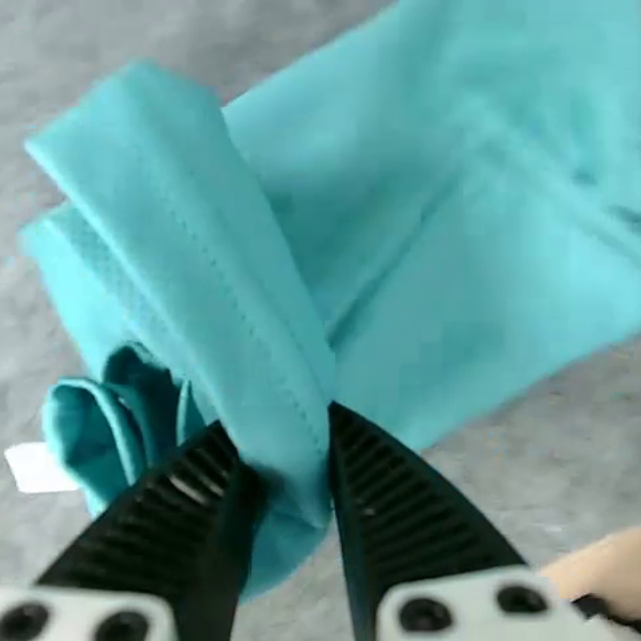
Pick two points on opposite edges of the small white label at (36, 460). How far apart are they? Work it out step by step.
Actual size: about 2.1 cm
Opposite edges: (29, 442), (49, 491)
Size in pixels = sqrt((49 - 29)^2 + (491 - 442)^2) = 53 px
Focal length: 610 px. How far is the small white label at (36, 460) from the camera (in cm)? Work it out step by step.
Distance from the camera = focal length * actual size / size in pixels = 610 * 2.1 / 53 = 24.2 cm
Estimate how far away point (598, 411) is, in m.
0.227
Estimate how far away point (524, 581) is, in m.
0.076
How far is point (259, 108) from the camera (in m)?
0.201
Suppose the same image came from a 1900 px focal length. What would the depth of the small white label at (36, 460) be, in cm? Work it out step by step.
Distance from the camera = focal length * actual size / size in pixels = 1900 * 2.1 / 53 = 75.3 cm
